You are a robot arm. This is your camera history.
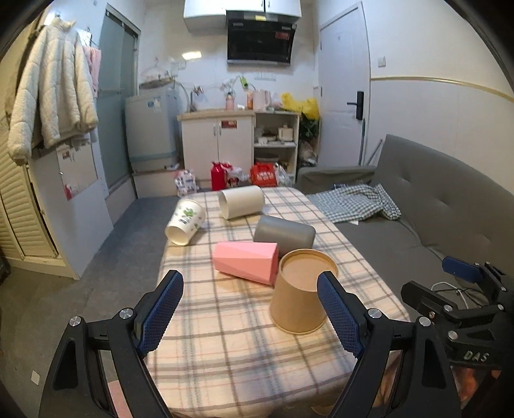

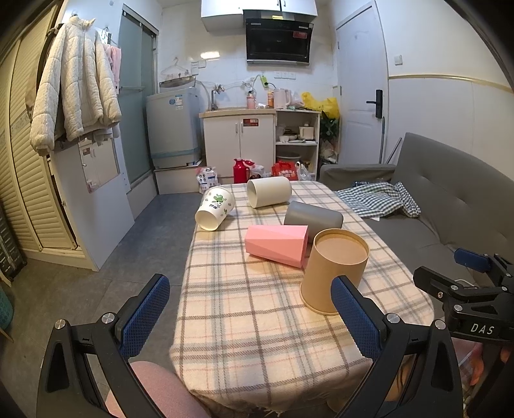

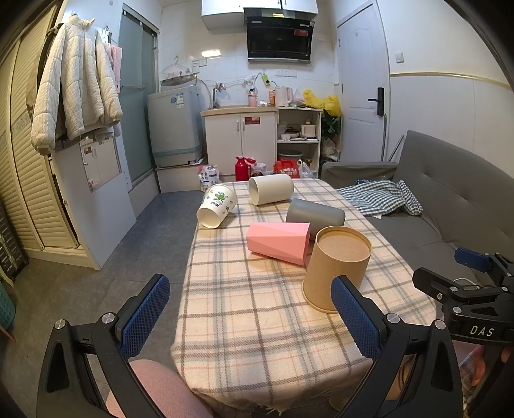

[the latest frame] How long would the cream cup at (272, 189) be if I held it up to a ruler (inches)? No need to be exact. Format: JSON {"result_in": 5}
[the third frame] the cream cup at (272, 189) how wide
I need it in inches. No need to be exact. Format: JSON {"result_in": 3}
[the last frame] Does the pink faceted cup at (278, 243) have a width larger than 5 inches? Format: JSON {"result": false}
